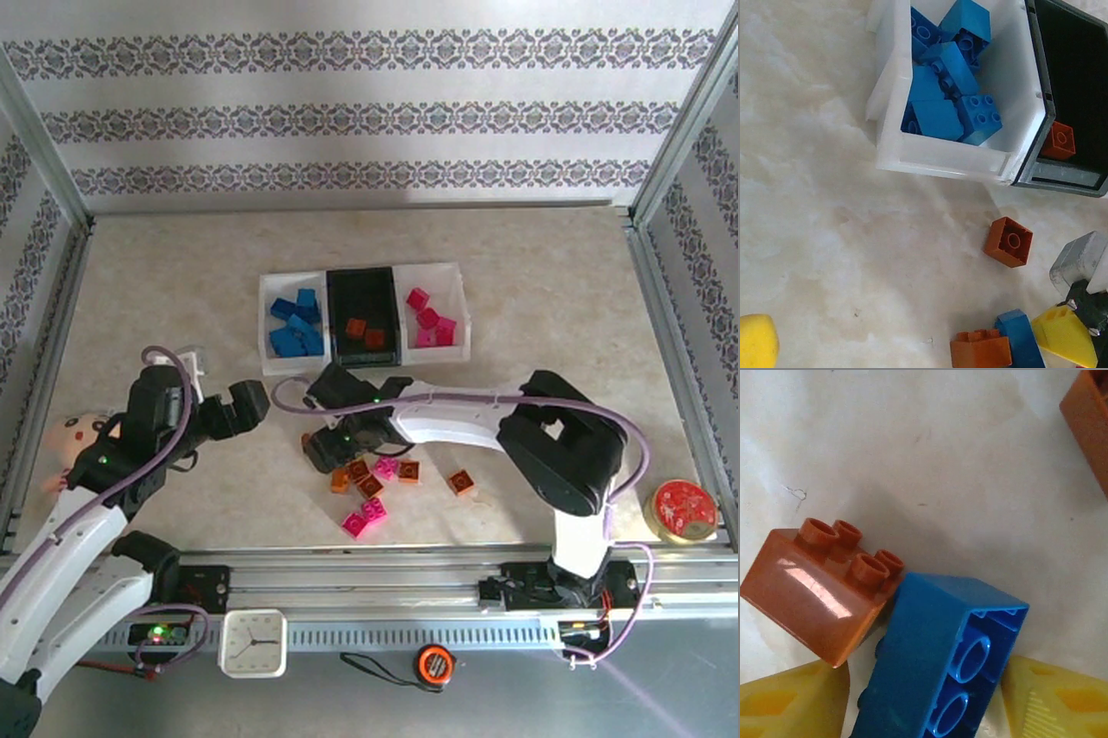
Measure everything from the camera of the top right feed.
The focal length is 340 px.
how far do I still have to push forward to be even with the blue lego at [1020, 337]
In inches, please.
about 4.6in
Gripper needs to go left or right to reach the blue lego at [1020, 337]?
right
